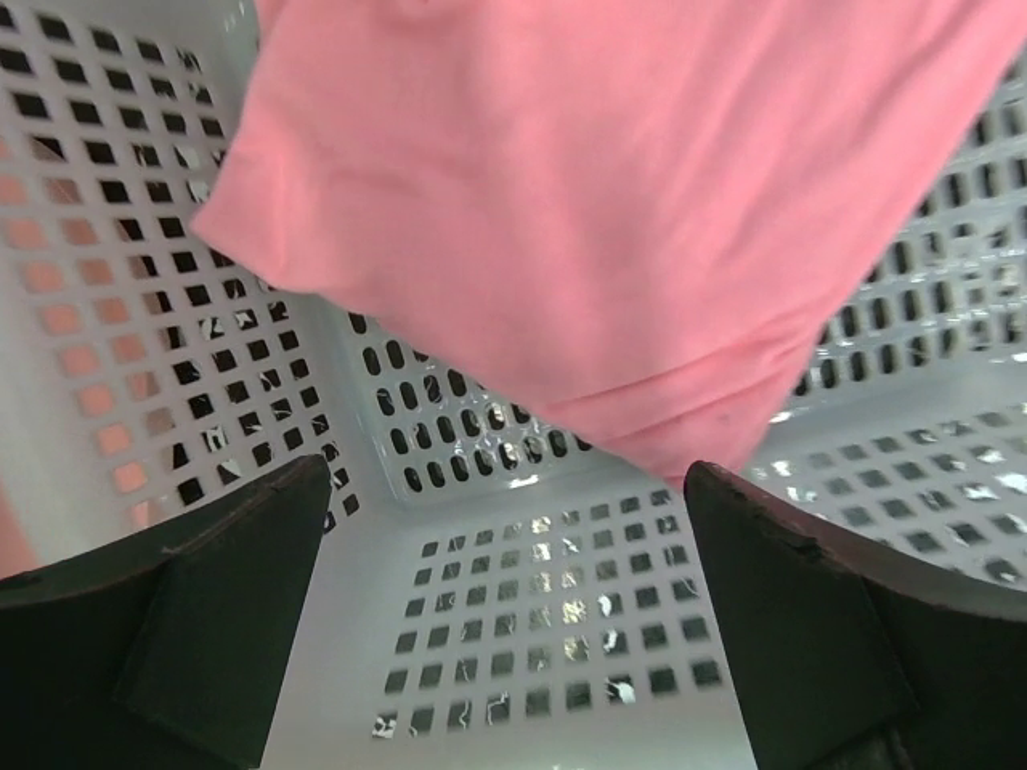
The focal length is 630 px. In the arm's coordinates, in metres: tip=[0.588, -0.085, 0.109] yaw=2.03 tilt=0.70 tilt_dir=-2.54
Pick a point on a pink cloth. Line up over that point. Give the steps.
Pink cloth: at (615, 207)
Where the gripper would land: (529, 419)
Gap right in the image: about 0.025 m
Gap up in the image: about 0.067 m
Image right, in the arm's axes = (cos(yaw), sin(yaw)) = (cos(2.03), sin(2.03)) = (-0.443, 0.896)
Image up, in the arm's axes = (-sin(yaw), cos(yaw)) = (-0.896, -0.443)
Move = gap right * image right + gap up * image up = 0.025 * (-0.443, 0.896) + 0.067 * (-0.896, -0.443) = (-0.071, -0.007) m
New position = tip + move = (0.588, -0.085) + (-0.071, -0.007) = (0.517, -0.092) m
Length of the move = sqrt((-0.071)^2 + (-0.007)^2) = 0.071 m
Lined up before moving (within 0.02 m)? 0.071 >= 0.02, so no
